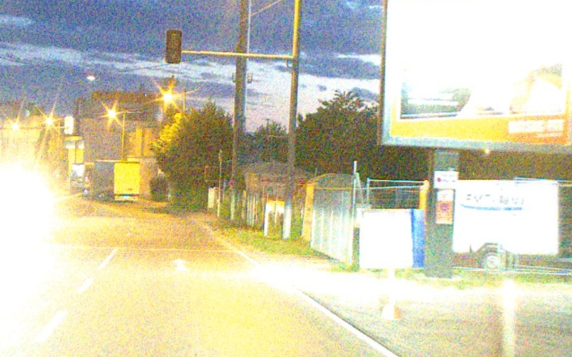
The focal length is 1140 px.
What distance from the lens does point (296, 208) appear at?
4008cm

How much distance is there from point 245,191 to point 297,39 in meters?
27.1

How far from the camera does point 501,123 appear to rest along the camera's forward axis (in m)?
23.3

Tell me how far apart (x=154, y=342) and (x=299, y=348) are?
5.12ft

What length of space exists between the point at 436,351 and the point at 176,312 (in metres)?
4.11

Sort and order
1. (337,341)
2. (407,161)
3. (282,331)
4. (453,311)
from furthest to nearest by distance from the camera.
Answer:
1. (407,161)
2. (453,311)
3. (282,331)
4. (337,341)

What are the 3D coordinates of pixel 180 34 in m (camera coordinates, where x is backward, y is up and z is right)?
(-36.68, 4.41, -3.40)

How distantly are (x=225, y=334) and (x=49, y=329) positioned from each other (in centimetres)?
200

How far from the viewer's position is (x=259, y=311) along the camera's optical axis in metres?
15.8

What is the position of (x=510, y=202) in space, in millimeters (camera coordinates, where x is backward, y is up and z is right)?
(-25755, -498, 4900)

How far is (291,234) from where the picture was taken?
37412 millimetres

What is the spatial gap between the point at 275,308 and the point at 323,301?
2.04m

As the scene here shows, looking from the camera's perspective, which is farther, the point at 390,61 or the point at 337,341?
the point at 390,61

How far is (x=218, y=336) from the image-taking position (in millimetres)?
12613

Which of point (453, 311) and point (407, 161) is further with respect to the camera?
point (407, 161)

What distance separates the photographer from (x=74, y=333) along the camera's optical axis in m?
12.5

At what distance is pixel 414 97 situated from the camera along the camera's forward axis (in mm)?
23144

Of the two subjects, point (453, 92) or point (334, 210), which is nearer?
point (453, 92)

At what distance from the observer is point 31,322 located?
44.3 feet

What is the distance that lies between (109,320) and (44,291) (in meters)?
4.40

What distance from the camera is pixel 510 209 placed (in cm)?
2583

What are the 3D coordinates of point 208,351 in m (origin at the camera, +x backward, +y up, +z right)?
(-11.41, -1.65, -0.77)

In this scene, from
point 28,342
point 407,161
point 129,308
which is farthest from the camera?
point 407,161
